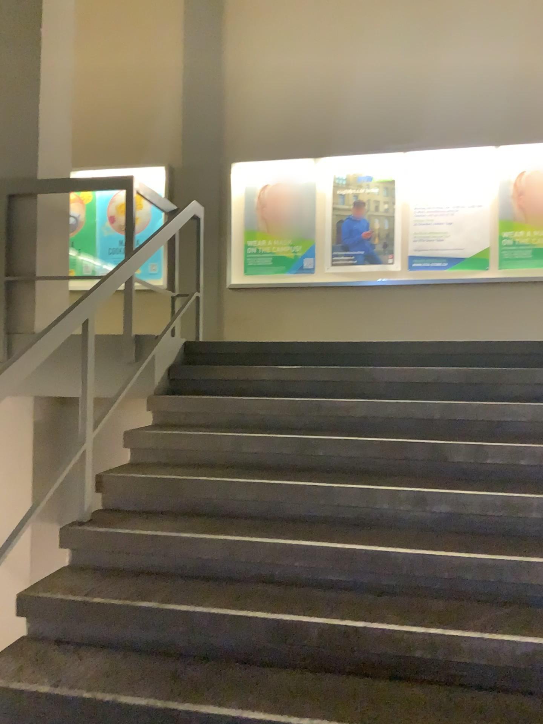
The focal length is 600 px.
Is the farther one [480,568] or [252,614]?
[480,568]

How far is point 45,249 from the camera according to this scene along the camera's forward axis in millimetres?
3648

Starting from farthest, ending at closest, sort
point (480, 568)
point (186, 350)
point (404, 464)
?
point (186, 350) > point (404, 464) > point (480, 568)

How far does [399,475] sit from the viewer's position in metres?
2.61

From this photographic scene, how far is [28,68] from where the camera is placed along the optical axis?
3635 millimetres

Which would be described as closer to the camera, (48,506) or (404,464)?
(404,464)

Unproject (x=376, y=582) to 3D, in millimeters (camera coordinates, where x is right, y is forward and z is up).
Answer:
(379, 2160, -818)

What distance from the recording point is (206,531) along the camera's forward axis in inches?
96.6

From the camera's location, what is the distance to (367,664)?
6.28 ft

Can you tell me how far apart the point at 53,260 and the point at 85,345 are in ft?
2.38

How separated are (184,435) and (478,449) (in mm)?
1435

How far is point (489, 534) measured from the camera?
89.4 inches

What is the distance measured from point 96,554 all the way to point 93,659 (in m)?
0.46

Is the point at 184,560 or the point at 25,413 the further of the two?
the point at 25,413

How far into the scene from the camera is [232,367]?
359 centimetres

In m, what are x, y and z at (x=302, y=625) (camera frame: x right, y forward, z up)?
(0.10, 1.94, -0.87)

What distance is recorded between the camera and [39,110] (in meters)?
3.63

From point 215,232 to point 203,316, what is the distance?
573 mm

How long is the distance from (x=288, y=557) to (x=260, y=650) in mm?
376

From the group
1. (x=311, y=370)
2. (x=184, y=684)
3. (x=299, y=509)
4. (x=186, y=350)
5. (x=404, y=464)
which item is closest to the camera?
(x=184, y=684)

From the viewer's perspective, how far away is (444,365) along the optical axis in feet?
11.1

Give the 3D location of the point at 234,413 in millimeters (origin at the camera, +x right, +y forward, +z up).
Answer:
(-188, 3178, -310)

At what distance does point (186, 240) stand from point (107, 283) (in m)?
1.27
